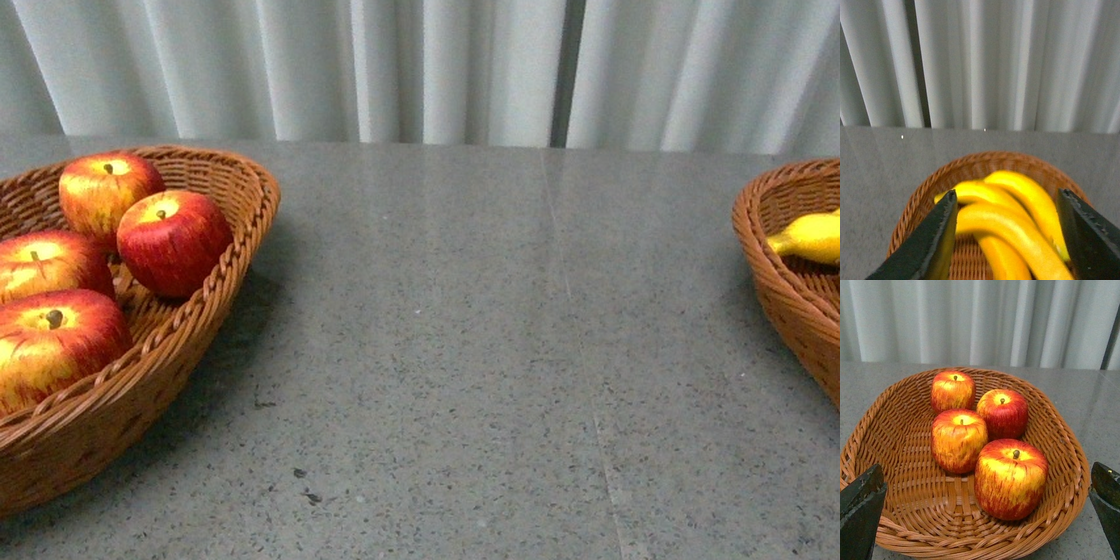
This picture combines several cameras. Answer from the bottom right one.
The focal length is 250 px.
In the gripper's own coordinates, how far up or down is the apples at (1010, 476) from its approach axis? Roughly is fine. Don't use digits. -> Down by eight centimetres.
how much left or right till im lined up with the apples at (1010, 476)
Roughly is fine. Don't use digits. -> Right by three centimetres.
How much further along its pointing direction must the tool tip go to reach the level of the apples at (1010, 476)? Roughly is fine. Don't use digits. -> Seven centimetres.
